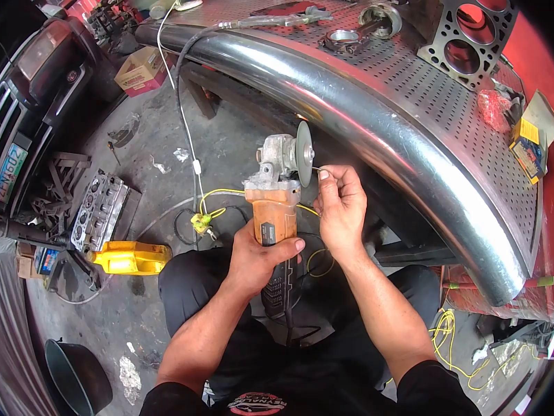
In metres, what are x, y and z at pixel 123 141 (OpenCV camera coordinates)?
(-0.952, -0.430, 1.033)

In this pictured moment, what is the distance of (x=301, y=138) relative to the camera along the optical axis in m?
0.25

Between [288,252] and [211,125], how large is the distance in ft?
2.96

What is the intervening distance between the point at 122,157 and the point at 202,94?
63.1 cm

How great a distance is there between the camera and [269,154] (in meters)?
0.25

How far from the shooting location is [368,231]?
72.6cm

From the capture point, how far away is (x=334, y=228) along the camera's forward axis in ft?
0.88

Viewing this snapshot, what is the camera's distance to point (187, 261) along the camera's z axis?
349 mm

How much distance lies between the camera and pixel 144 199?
0.92m

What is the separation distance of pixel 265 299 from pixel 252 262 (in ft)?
0.31

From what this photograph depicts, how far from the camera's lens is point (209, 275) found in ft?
1.12

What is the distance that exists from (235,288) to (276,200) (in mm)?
130

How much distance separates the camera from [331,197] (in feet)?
0.88

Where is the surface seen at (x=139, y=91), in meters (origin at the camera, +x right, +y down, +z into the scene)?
(-0.974, -0.857, 1.133)

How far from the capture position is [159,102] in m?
1.09

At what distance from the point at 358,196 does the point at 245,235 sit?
16.5cm

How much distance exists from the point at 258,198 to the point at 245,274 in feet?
0.33

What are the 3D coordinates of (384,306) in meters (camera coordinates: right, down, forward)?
(0.159, 0.142, 0.259)
